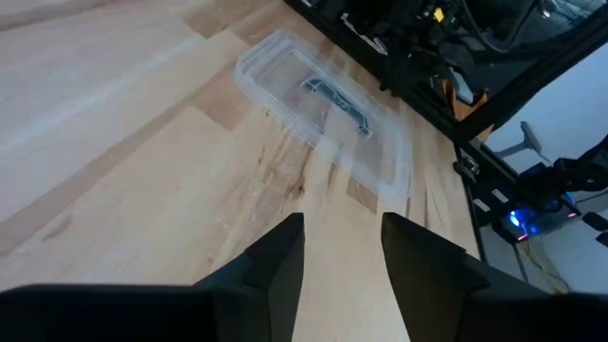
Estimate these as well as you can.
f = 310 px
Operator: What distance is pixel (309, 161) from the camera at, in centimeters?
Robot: 33.2 cm
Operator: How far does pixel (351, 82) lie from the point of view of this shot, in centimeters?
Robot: 52.5 cm
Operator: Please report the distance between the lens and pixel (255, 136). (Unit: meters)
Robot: 0.305 m
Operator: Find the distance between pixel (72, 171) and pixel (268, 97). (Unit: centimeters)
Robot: 21.4 cm
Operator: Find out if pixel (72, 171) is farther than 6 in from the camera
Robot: Yes
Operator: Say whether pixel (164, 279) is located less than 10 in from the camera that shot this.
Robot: Yes
